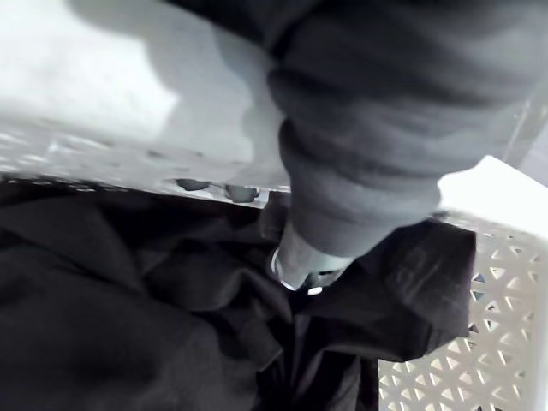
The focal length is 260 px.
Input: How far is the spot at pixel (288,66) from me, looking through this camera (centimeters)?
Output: That's 5.0 centimeters.
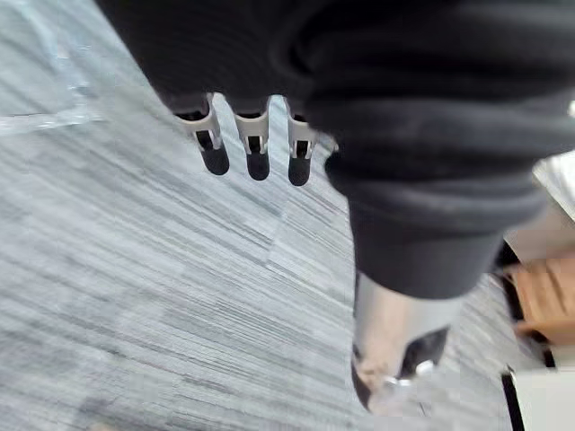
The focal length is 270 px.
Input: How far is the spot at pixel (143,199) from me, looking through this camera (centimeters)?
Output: That's 63.7 centimeters.
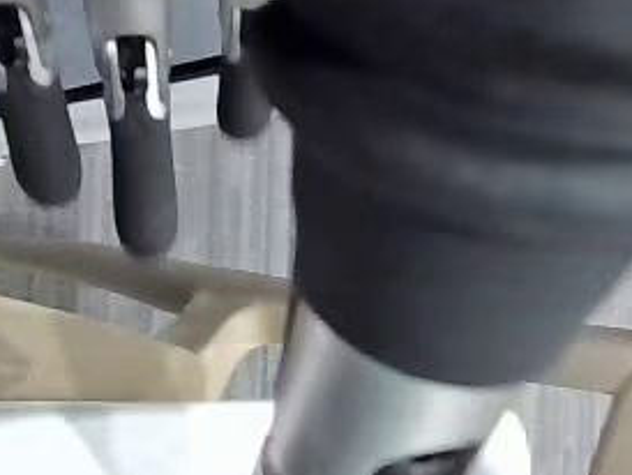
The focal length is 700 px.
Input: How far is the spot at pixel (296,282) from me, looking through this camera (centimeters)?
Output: That's 7.7 centimeters.
